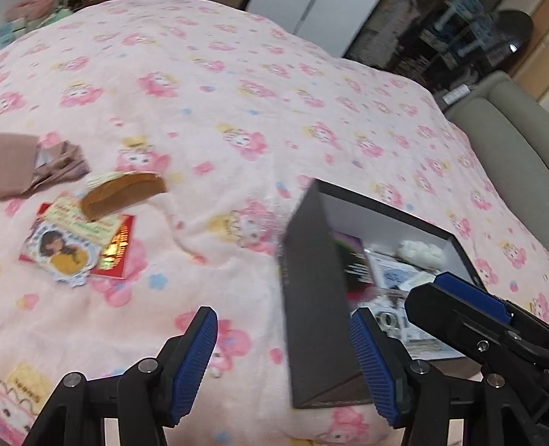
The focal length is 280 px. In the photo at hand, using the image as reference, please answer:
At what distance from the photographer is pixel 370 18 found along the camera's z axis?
1487mm

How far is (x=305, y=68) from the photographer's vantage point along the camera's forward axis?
0.828m

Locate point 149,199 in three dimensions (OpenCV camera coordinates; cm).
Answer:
(-16.2, -3.2, 33.3)

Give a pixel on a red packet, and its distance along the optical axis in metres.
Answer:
[121,254], 0.274 metres

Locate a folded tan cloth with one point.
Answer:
(35,166)

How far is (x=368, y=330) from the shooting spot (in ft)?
0.324

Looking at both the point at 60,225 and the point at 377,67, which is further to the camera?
the point at 377,67

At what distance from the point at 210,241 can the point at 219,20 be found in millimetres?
963

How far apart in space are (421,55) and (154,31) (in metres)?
1.980

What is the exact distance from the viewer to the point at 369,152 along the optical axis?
0.654m

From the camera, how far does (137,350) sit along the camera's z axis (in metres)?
0.223

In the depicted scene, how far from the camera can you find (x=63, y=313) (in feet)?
0.673

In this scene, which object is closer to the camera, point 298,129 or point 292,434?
point 292,434

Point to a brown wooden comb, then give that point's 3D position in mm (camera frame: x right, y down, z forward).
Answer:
(122, 195), at (-197, -39, 318)

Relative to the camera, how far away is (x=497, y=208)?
2.159 ft

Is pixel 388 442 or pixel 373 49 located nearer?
pixel 388 442

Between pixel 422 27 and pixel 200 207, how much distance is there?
2.162m

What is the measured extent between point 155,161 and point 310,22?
1846 mm

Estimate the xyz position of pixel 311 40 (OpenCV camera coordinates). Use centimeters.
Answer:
(26.0, -133.4, 167.2)

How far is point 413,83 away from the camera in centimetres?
112.2

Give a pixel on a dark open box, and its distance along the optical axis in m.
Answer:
[315, 304], 0.247 m
